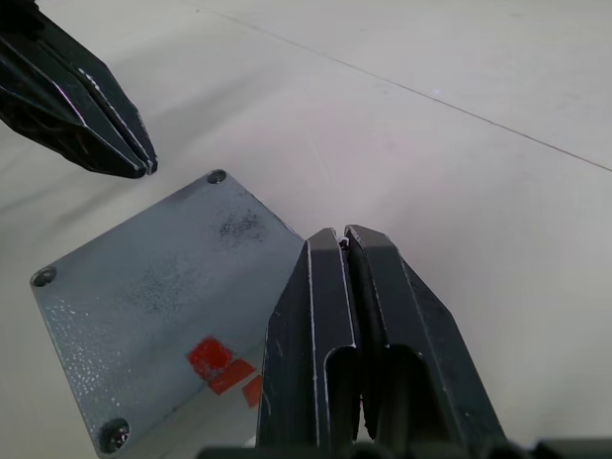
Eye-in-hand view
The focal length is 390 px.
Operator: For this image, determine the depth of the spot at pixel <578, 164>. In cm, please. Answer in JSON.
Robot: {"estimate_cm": 19.9}
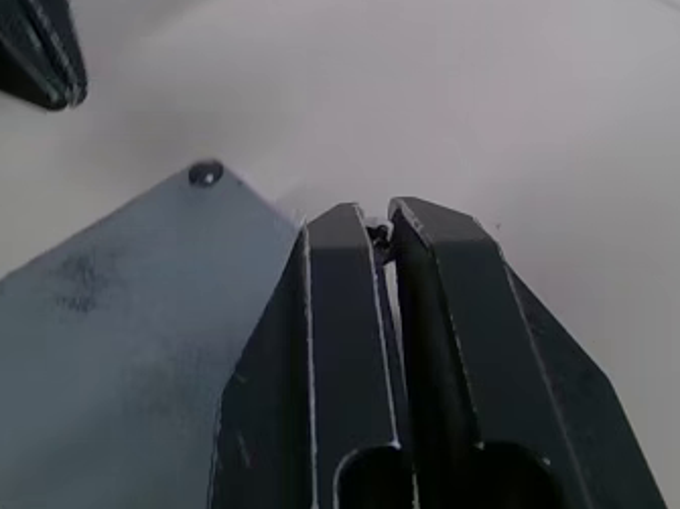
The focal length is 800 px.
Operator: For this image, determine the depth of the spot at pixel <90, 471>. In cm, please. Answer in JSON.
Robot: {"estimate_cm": 10.8}
